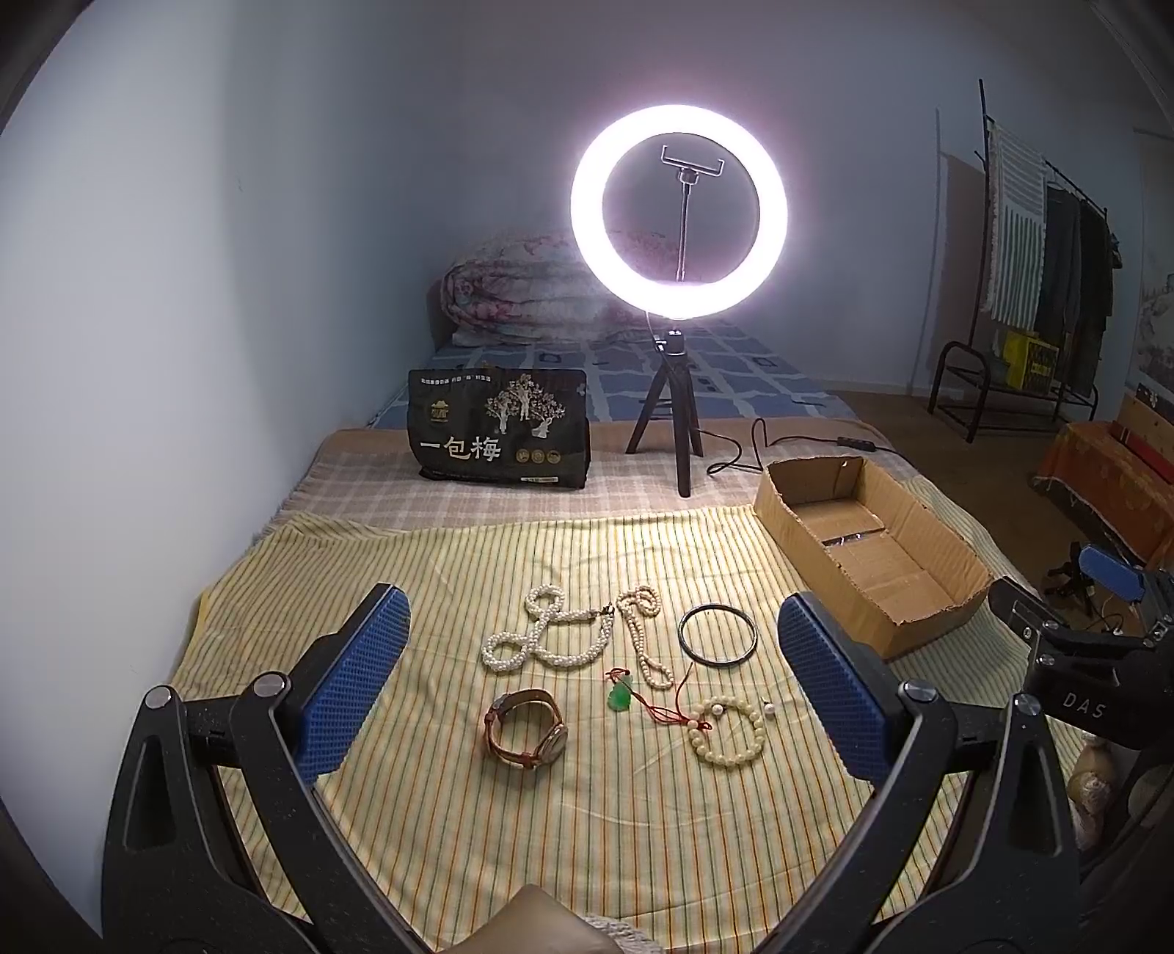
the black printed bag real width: 14.4 centimetres
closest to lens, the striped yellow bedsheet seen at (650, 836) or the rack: the striped yellow bedsheet
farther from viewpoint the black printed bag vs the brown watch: the black printed bag
